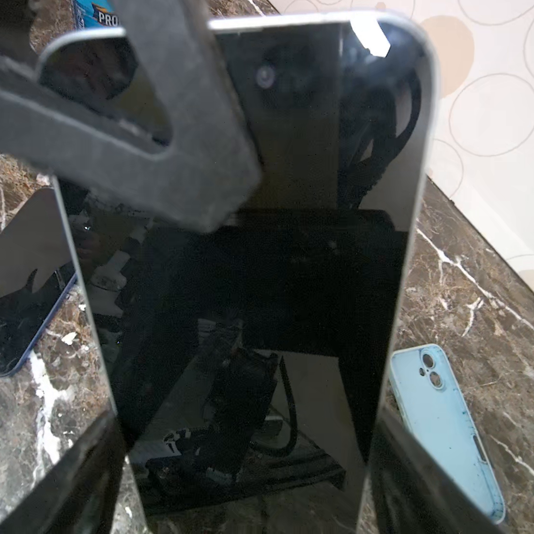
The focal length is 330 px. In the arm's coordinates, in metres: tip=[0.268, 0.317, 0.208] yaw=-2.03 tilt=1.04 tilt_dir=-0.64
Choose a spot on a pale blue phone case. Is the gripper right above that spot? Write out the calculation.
Pale blue phone case: at (435, 414)
Going straight down, the gripper lands at: (242, 426)
Error right in the image ~ 0.259 m
Error up in the image ~ 0.023 m
Image right, in the arm's axes = (cos(yaw), sin(yaw)) = (cos(-2.03), sin(-2.03)) = (-0.443, -0.896)
Image up, in the arm's axes = (-sin(yaw), cos(yaw)) = (0.896, -0.443)
Move = error right * image right + error up * image up = 0.259 * (-0.443, -0.896) + 0.023 * (0.896, -0.443) = (-0.094, -0.242) m
Goal = tip + move = (0.268, 0.317) + (-0.094, -0.242) = (0.174, 0.075) m
Length of the move = sqrt((-0.094)**2 + (-0.242)**2) = 0.260 m
Lined up (within 0.02 m)? 0.260 >= 0.02, so no
